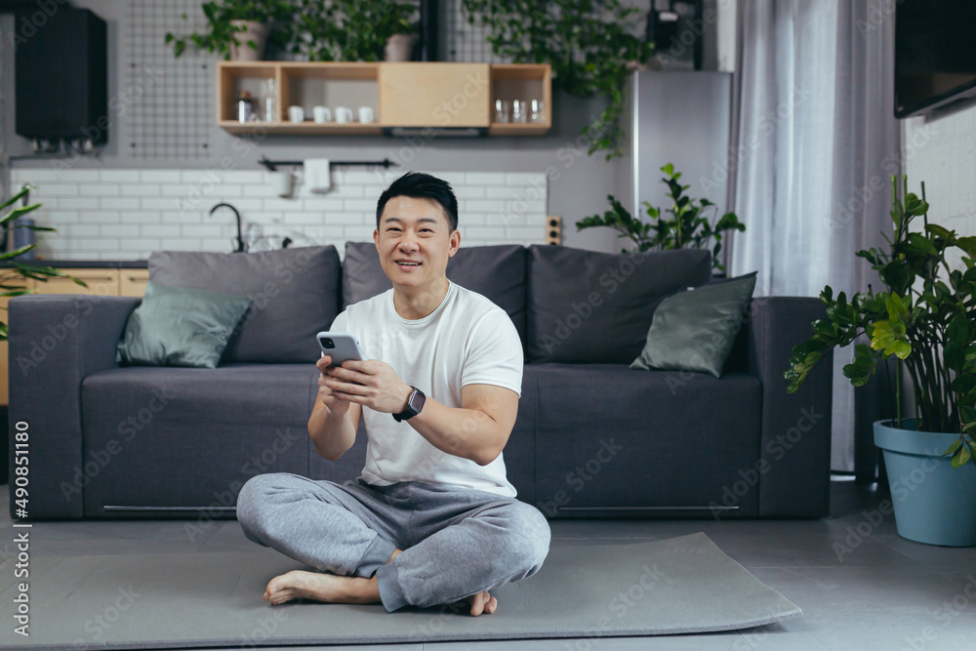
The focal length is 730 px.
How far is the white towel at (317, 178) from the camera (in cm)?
476.2
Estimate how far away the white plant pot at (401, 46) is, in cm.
456.6
